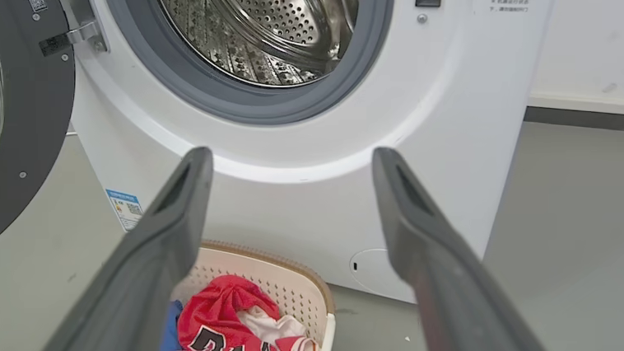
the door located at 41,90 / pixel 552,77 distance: 998 mm
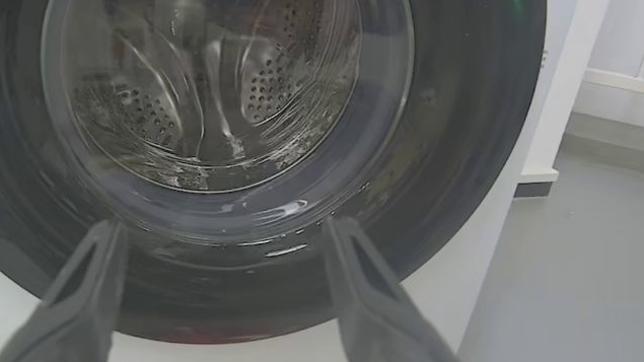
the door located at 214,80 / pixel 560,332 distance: 791 mm
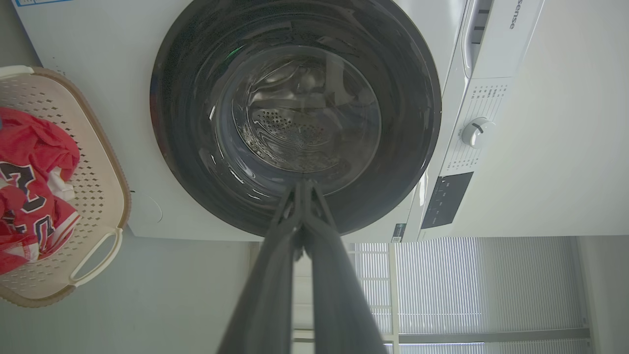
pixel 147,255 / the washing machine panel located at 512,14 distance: 1020 mm
